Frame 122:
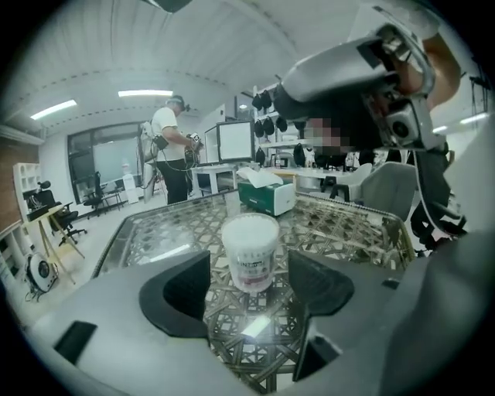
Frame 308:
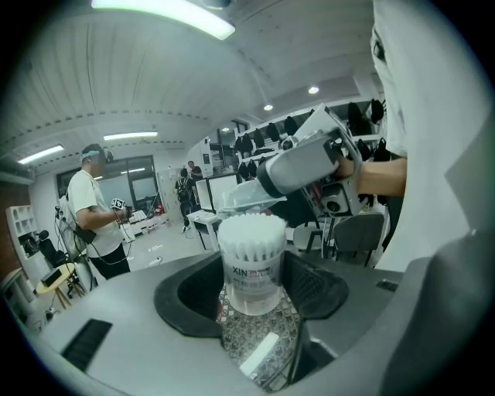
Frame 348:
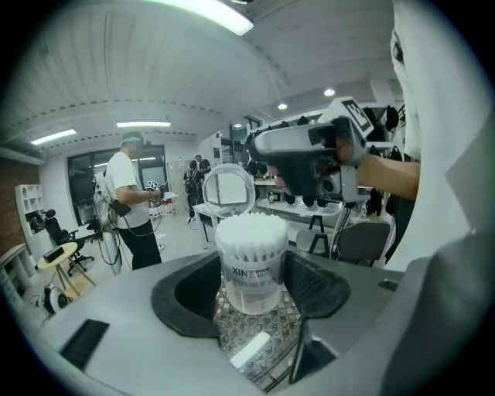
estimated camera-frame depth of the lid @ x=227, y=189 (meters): 1.44
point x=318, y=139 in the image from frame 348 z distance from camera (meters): 0.12
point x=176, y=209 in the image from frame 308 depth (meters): 3.60
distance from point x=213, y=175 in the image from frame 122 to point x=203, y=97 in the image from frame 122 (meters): 3.32
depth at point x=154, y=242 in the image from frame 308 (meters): 2.42
